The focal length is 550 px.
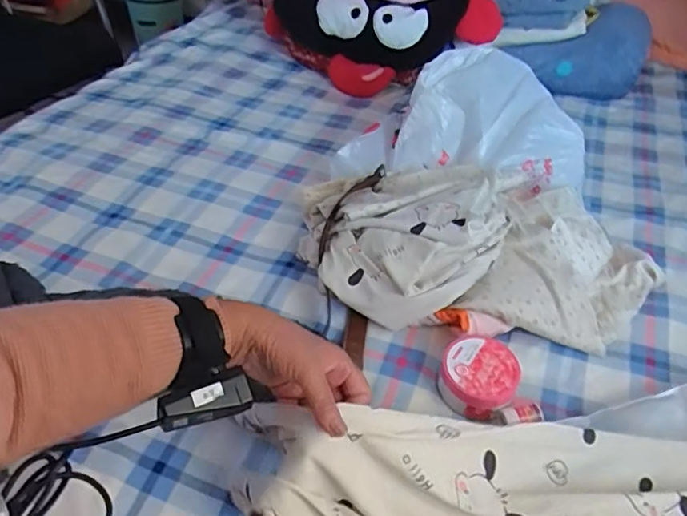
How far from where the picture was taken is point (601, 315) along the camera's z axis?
0.74m

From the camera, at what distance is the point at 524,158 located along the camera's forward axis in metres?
0.91

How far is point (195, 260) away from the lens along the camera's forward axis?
0.80 meters

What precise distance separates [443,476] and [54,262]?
593 millimetres

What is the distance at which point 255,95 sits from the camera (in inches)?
46.48

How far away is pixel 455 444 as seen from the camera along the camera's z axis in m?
0.51

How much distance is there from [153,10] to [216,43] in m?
1.05

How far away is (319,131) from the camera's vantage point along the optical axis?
43.49 inches

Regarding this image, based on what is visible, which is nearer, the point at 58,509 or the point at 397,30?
the point at 58,509

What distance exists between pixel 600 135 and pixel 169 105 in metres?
0.89

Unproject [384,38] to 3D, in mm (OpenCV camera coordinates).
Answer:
(88, -467, 1166)

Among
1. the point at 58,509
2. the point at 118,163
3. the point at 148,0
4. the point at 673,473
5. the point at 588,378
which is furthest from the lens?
the point at 148,0

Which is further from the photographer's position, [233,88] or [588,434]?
[233,88]

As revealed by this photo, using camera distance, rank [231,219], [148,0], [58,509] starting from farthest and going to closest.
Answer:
[148,0]
[231,219]
[58,509]

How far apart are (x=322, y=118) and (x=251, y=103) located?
15.6cm

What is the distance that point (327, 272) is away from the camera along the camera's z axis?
711 millimetres

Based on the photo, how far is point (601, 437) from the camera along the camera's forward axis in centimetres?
57.4

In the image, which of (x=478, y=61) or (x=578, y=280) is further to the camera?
(x=478, y=61)

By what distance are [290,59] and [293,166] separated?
1.436 ft

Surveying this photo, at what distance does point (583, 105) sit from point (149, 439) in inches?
44.60

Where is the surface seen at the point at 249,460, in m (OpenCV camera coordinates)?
(-0.096, 0.206, 0.560)

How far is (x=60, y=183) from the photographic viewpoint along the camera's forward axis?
0.89m

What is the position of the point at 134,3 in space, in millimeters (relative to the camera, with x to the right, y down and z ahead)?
(-845, -1030, 2224)
